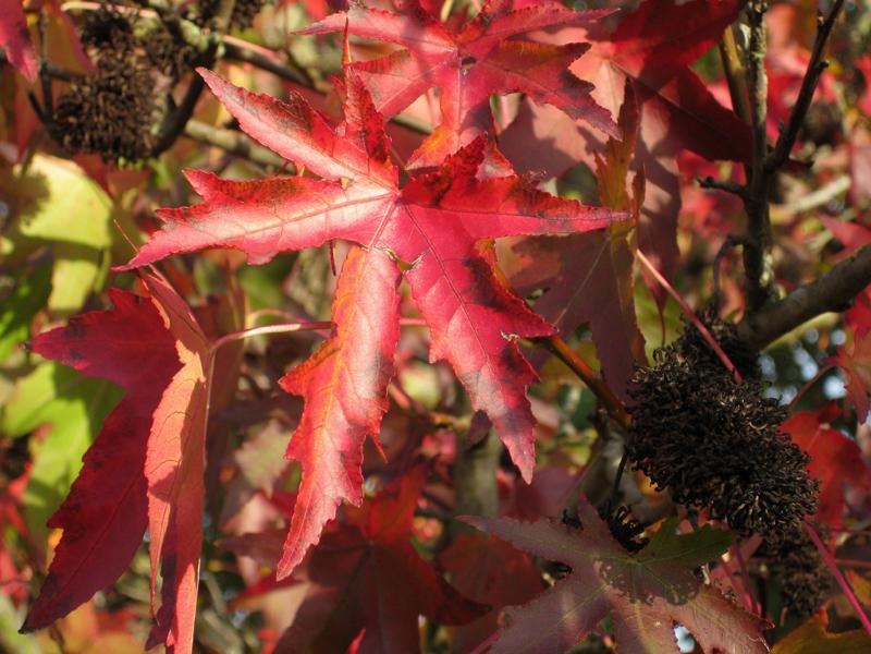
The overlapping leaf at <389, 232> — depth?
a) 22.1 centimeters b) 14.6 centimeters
a
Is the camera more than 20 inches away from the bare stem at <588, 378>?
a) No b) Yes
a
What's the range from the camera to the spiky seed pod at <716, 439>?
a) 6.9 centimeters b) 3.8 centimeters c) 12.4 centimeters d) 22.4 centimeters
d
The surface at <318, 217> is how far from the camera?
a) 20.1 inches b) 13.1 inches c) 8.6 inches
c
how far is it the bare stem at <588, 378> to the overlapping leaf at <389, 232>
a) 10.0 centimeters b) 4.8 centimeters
b
